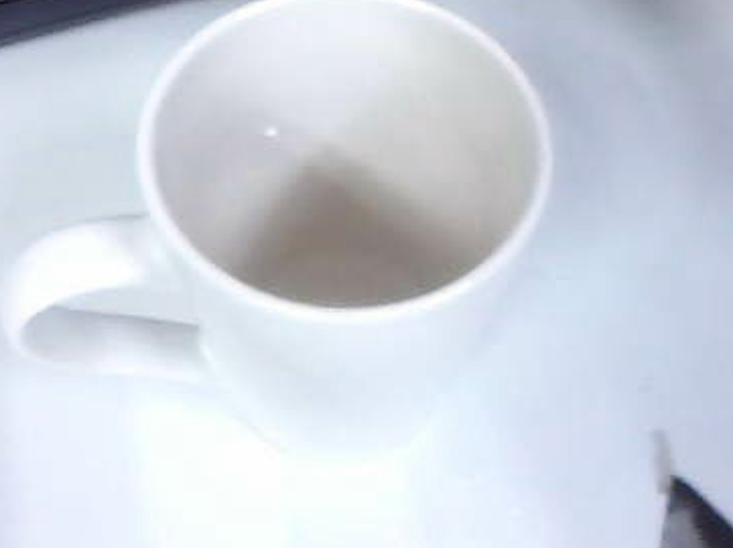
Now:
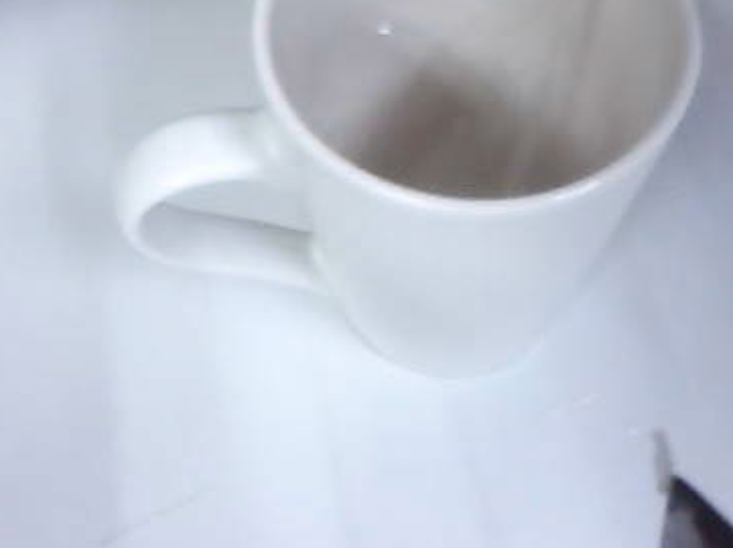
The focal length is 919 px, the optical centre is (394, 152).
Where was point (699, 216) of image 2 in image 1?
[576, 299]
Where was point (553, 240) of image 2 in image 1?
[422, 341]
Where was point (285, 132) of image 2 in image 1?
[165, 245]
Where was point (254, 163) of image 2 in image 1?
[139, 270]
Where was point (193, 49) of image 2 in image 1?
[88, 140]
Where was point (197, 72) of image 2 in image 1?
[91, 163]
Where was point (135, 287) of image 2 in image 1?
[22, 384]
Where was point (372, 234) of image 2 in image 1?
[251, 339]
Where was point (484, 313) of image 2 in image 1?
[365, 407]
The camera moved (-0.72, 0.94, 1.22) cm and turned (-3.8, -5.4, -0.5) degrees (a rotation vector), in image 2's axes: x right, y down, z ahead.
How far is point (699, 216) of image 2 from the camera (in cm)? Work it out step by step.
In image 1: (576, 299)
Lens distortion: small
Without the rotation = (576, 299) rotated by (3.8, 5.4, 0.5) degrees = (665, 242)
Disparity in x = 665 - 699 = -34 px
Pixels from centre = 665 - 394 = 271 px
Depth = (focal length * move right - pixels from centre * move ahead) / disparity = (919 * (-0.72) - 271 * 1.22) / (-34) = (-661.68 - 330.62) / (-34) = -992.3 / (-34) = 29.2 cm
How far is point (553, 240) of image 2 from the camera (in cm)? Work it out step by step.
In image 1: (422, 341)
Lens distortion: small
Without the rotation = (422, 341) rotated by (3.8, 5.4, 0.5) degrees = (507, 280)
Disparity in x = 507 - 553 = -46 px
Pixels from centre = 507 - 394 = 113 px
Depth = (focal length * move right - pixels from centre * move ahead) / disparity = (919 * (-0.72) - 113 * 1.22) / (-46) = (-661.68 - 137.86) / (-46) = -799.54 / (-46) = 17.4 cm
